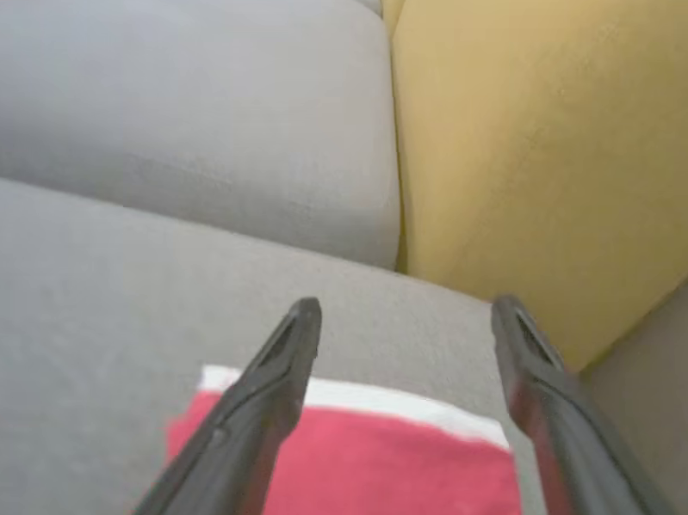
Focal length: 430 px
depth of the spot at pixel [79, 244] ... 11 inches
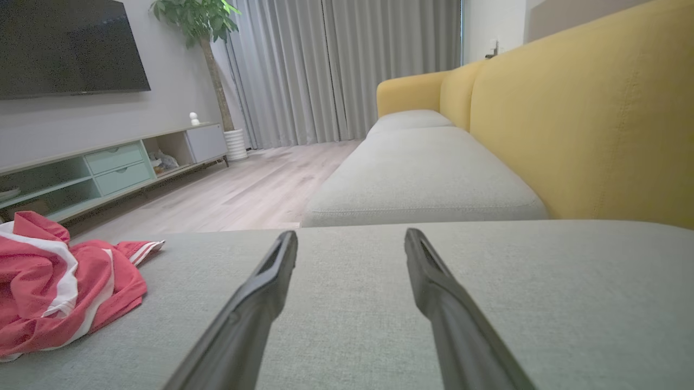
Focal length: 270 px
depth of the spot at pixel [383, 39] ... 122 inches
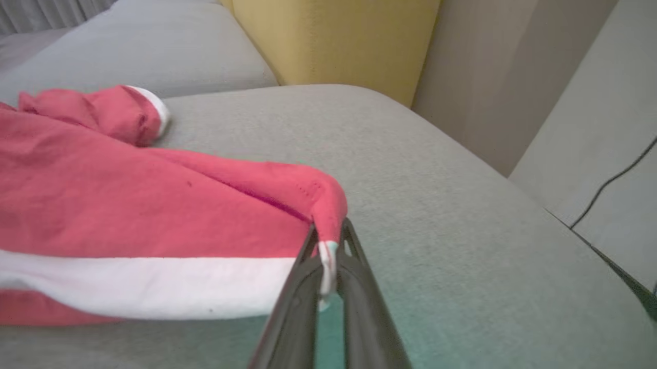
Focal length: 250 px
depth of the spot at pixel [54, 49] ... 21 inches
